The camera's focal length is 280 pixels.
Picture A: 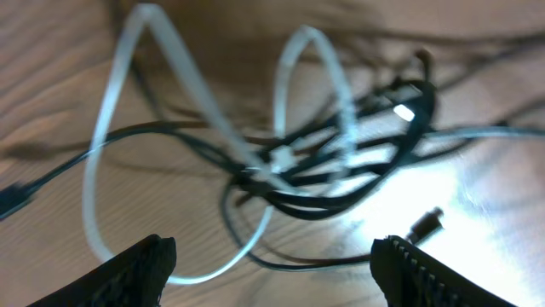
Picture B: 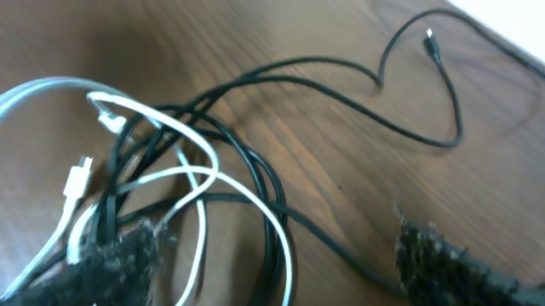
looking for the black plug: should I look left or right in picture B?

right

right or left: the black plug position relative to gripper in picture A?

left

